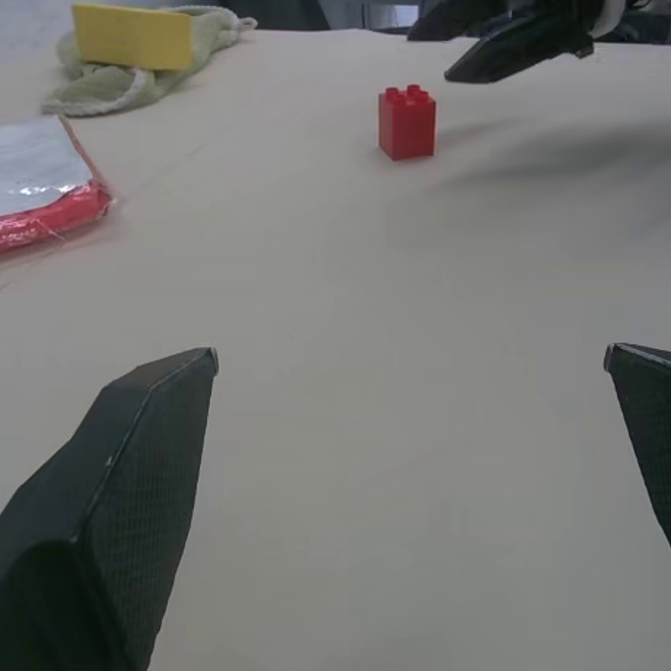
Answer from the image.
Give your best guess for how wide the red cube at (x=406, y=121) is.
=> That'd be about 4.0 cm.
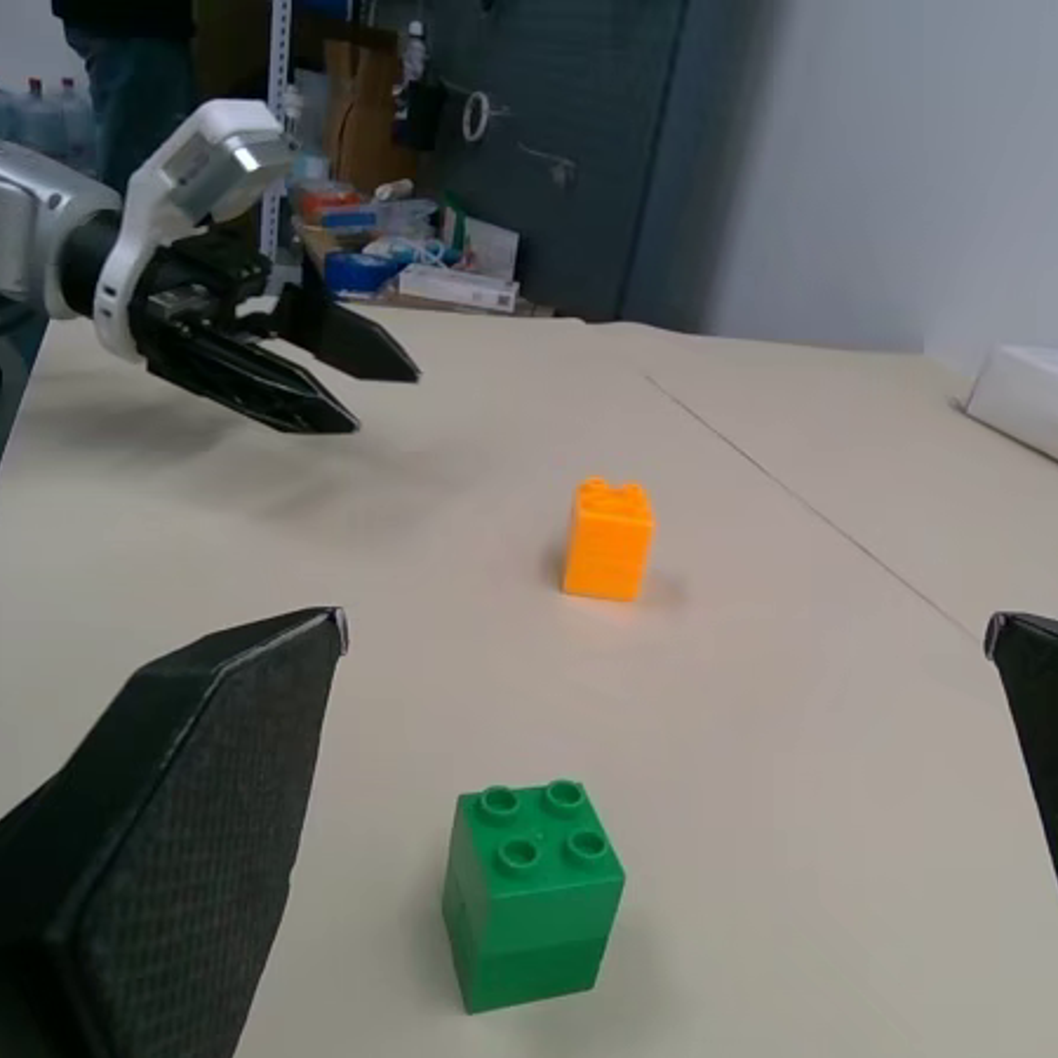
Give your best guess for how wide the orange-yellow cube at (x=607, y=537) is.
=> That'd be about 3.3 cm.
